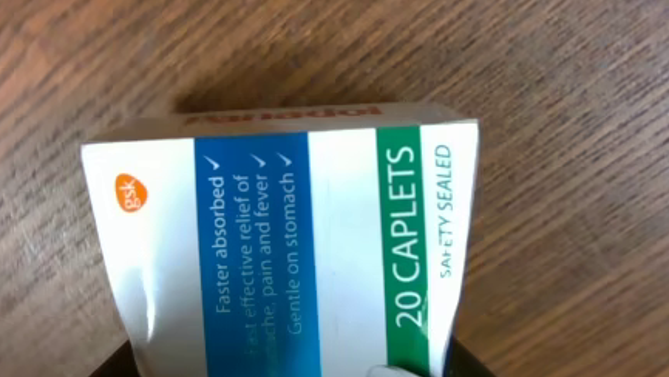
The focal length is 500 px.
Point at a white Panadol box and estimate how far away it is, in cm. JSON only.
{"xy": [281, 215], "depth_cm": 6.8}
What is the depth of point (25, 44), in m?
0.09
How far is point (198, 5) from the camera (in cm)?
8.9
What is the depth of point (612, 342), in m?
0.10
